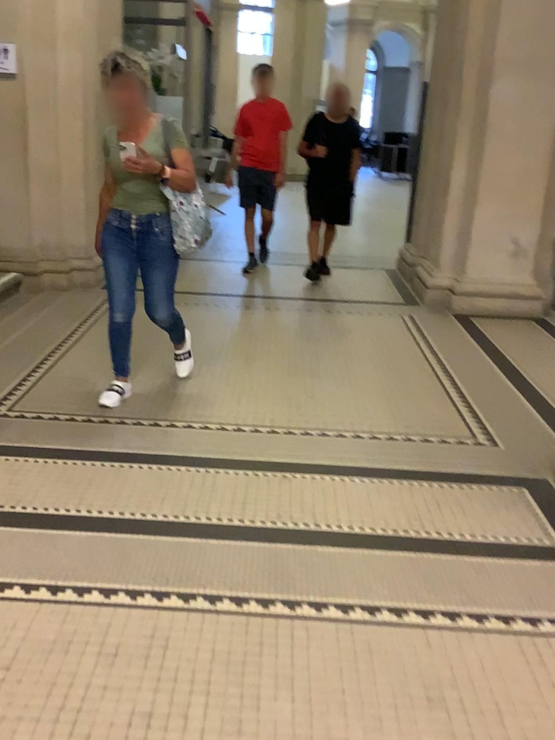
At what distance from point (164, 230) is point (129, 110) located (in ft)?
1.97

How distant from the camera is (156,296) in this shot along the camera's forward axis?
4.13 meters

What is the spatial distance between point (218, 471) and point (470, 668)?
4.75 ft

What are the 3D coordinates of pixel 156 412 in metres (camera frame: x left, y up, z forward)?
(0.59, -0.21, 4.01)

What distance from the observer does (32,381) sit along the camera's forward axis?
4334 mm

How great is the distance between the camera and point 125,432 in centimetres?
376

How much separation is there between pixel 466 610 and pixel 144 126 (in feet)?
8.83

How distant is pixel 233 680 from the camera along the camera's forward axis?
212 cm

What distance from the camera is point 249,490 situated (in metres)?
3.26

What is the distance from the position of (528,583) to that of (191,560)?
1100 millimetres

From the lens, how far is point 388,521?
10.1 ft

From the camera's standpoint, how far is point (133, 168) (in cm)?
396

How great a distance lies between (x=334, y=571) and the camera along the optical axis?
269cm

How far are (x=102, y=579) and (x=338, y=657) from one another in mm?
787

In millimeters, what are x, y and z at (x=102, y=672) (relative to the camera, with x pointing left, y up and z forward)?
(455, -784, 2113)

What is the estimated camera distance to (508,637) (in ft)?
7.89

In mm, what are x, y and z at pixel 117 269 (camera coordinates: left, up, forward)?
(819, 514, 4191)
